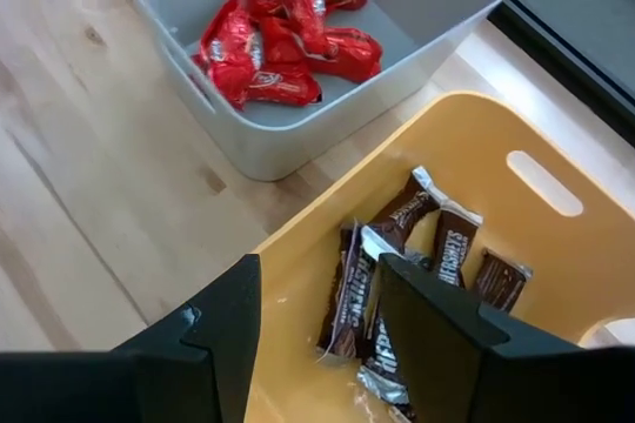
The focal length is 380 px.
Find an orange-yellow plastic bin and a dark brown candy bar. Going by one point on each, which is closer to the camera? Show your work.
Orange-yellow plastic bin: at (599, 283), depth ≈ 19.8 cm
Dark brown candy bar: at (502, 277), depth ≈ 23.6 cm
Comparison: 19.8 < 23.6
Answer: orange-yellow plastic bin
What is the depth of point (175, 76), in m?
0.242
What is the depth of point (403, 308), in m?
0.088
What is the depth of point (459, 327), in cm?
6.6
